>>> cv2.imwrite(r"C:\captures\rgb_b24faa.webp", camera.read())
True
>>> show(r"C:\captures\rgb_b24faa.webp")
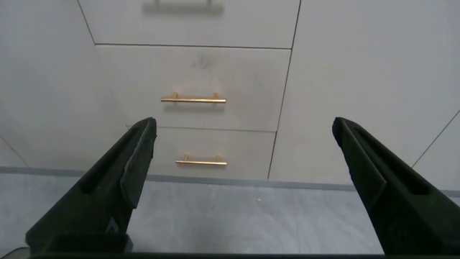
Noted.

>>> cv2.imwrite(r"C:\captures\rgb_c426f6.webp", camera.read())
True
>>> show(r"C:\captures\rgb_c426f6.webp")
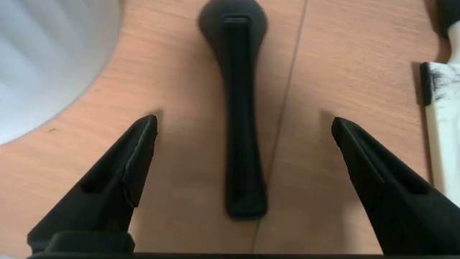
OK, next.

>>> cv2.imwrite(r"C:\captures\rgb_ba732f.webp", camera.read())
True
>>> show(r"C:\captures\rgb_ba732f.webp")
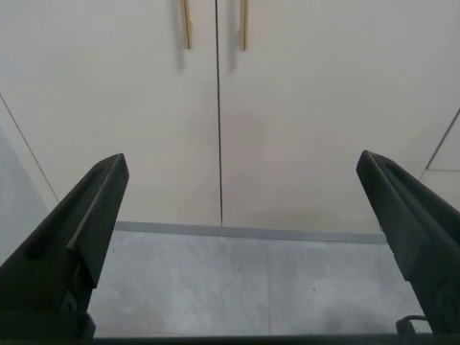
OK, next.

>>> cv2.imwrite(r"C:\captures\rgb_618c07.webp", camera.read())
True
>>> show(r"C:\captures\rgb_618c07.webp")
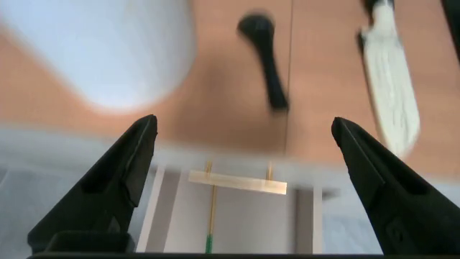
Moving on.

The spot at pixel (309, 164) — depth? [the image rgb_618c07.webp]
Roughly 27 cm from the viewpoint.
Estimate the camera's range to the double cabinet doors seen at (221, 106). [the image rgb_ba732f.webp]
55 cm from the camera.
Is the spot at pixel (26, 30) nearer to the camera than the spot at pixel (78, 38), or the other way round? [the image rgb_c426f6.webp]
It's the spot at pixel (26, 30).
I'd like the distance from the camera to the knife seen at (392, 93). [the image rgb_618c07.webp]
Somewhere near 31 cm.
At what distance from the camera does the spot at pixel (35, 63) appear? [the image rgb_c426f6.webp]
Maybe 12 cm.
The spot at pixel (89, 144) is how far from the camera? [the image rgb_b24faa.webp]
71 cm.
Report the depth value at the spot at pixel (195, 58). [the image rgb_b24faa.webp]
50 cm, roughly.
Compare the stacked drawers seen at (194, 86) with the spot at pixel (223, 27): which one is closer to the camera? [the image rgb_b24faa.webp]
Going with the spot at pixel (223, 27).
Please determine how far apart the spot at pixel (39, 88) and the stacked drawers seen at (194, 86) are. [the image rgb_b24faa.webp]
Somewhere around 39 cm.
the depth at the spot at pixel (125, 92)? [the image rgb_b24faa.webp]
Roughly 57 cm.
